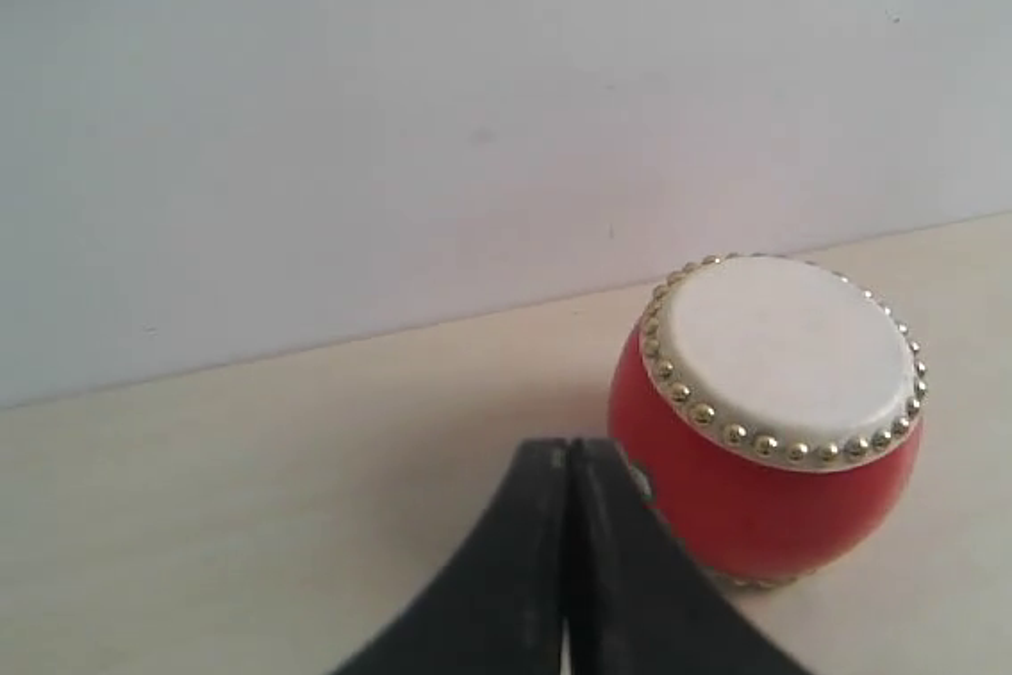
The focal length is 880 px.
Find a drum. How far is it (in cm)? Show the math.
Position in the image: (771, 388)
Endpoints: (625, 347), (903, 486)
Span in the image = sqrt((903 - 625)^2 + (486 - 347)^2) = 311 px
Real span: about 13.1 cm
Depth = focal length * real span / span in the image = 880 * 13.1 / 311 = 37.1 cm
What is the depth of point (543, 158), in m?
0.47
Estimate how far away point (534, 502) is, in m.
0.10
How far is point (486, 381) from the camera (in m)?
0.49
